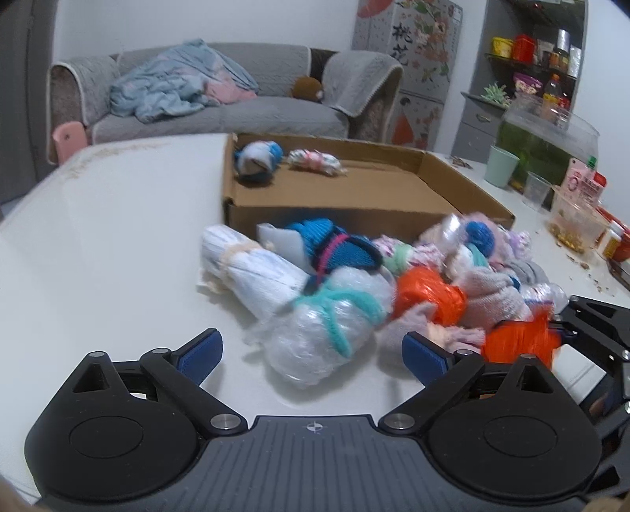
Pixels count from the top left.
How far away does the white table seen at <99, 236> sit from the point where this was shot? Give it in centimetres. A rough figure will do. approx. 22 centimetres
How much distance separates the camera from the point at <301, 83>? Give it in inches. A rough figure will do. approx. 55 inches
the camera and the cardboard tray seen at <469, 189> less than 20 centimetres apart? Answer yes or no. no
